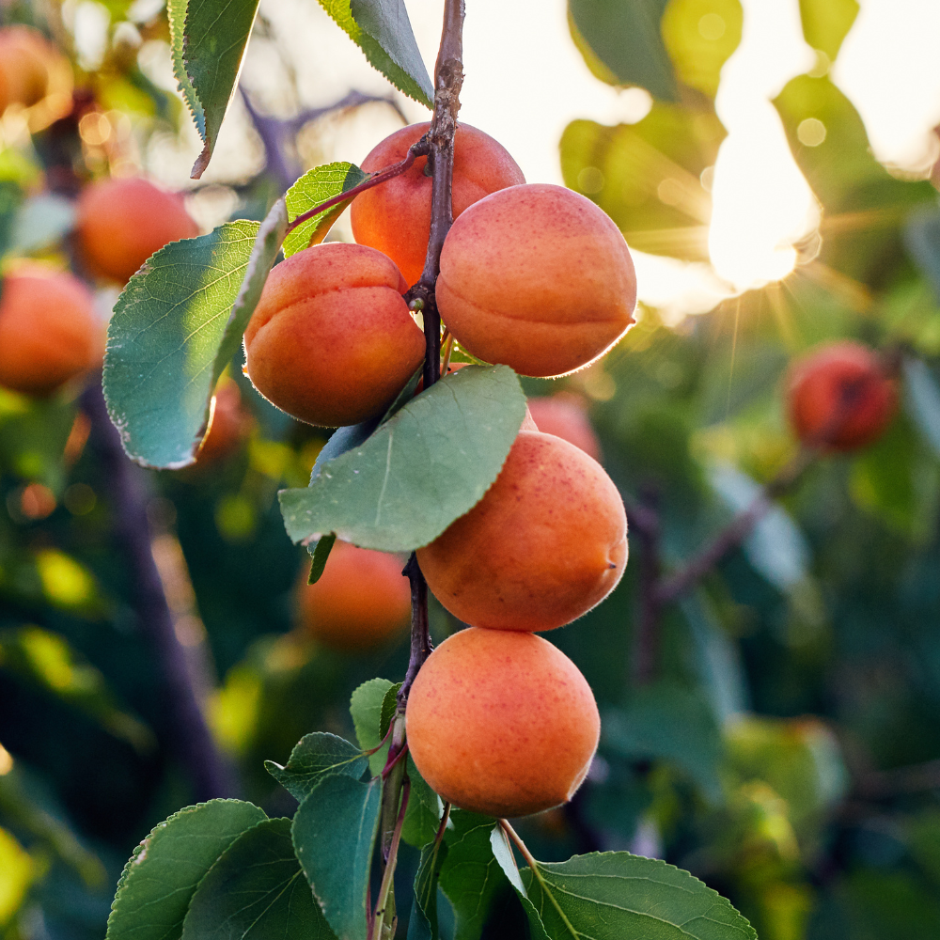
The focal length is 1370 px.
Compute the real length of the apricot cluster. Answer in centimeters. Round it. Leave out the unit. 16
How much jaw opening does the apricot at pixel x=532, y=541 require? Answer in centimeters. Round it. Leave out the unit. 5
Not the length, the width: how wide is the apricot cluster? Answer in centimeters. Round it. Leave out the unit. 8
What depth does the camera see the green leaf at pixel x=415, y=465 at? Answer in centimeters. Round it. Leave out the unit. 31
depth from camera for the apricot cluster
Answer in centimeters. Round it. Leave out the unit. 31
